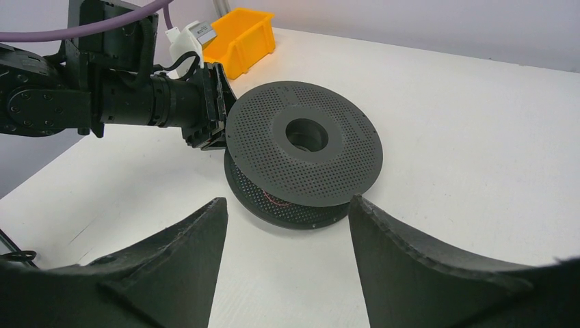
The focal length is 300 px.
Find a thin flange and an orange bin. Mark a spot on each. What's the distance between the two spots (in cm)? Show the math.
Thin flange: at (317, 178), depth: about 34.1 cm
Orange bin: at (242, 44), depth: about 60.7 cm
Offset in the image plane: about 29.6 cm
Depth offset = 60.7 - 34.1 = 26.6 cm
Straight-line distance = sqrt(offset in the image plane^2 + depth offset^2) = sqrt(29.6^2 + 26.6^2) = 39.8 cm
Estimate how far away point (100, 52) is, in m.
0.260
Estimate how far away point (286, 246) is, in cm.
37.9
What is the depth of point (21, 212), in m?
0.488
